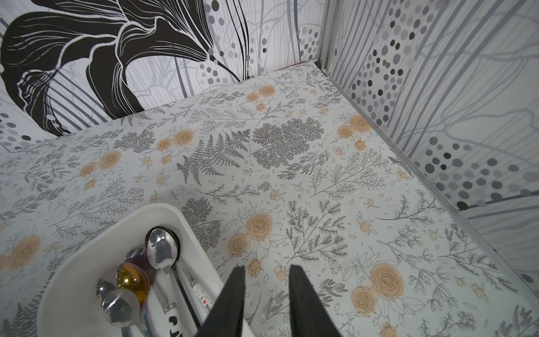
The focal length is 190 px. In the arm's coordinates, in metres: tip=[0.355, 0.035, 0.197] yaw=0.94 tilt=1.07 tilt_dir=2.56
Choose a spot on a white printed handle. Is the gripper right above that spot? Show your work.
White printed handle: at (205, 300)
Going straight down, the gripper lands at: (279, 295)
Offset right in the image ≈ -0.094 m
Offset up in the image ≈ -0.005 m
Image right, in the arm's axes = (cos(yaw), sin(yaw)) = (cos(0.94), sin(0.94)) = (0.590, 0.808)
Image up, in the arm's axes = (-sin(yaw), cos(yaw)) = (-0.808, 0.590)
Move = offset right × image right + offset up × image up = -0.094 × (0.590, 0.808) + (-0.005) × (-0.808, 0.590) = (-0.051, -0.079) m
Target = tip + move = (0.355, 0.035) + (-0.051, -0.079) = (0.304, -0.044) m
Distance to move = √((-0.051)² + (-0.079)²) = 0.094 m
Lined up (within 0.02 m)? 0.094 ≥ 0.02, so no
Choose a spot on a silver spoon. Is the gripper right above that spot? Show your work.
Silver spoon: at (120, 303)
Going straight down, the gripper lands at: (279, 295)
Offset right in the image ≈ -0.192 m
Offset up in the image ≈ -0.010 m
Image right, in the arm's axes = (cos(yaw), sin(yaw)) = (cos(0.94), sin(0.94)) = (0.590, 0.808)
Image up, in the arm's axes = (-sin(yaw), cos(yaw)) = (-0.808, 0.590)
Move = offset right × image right + offset up × image up = -0.192 × (0.590, 0.808) + (-0.010) × (-0.808, 0.590) = (-0.105, -0.161) m
Target = tip + move = (0.355, 0.035) + (-0.105, -0.161) = (0.250, -0.126) m
Distance to move = √((-0.105)² + (-0.161)²) = 0.192 m
Lined up (within 0.02 m)? 0.192 ≥ 0.02, so no
